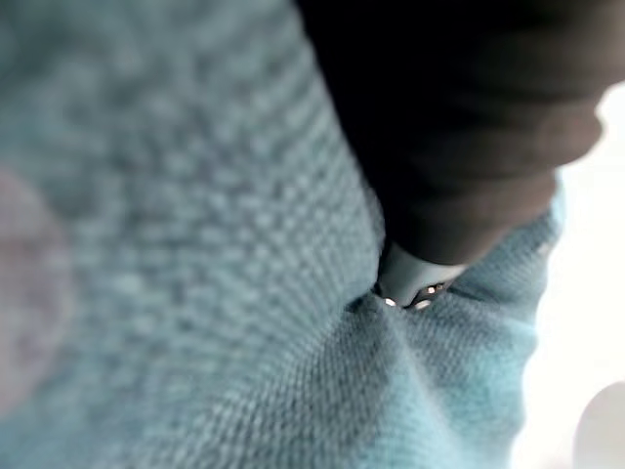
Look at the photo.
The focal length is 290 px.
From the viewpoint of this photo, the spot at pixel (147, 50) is 0.040 m away.
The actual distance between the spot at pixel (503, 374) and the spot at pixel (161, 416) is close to 0.098 m.
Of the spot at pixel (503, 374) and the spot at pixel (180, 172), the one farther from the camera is the spot at pixel (503, 374).
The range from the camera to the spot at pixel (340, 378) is 0.075 m.
